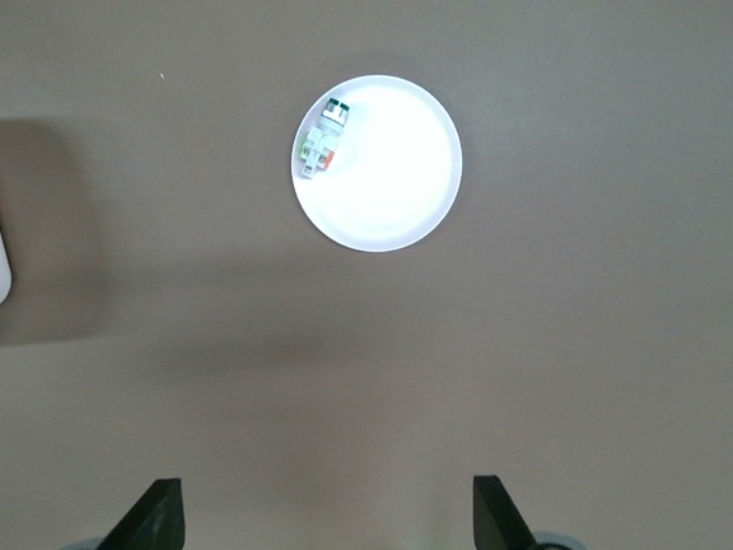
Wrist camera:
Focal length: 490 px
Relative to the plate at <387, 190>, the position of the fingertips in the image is lower.
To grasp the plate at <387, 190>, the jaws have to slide right.
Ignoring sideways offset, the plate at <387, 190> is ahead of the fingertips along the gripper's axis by 0.408 m.
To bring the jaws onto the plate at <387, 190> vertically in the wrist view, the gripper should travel 0.145 m up.
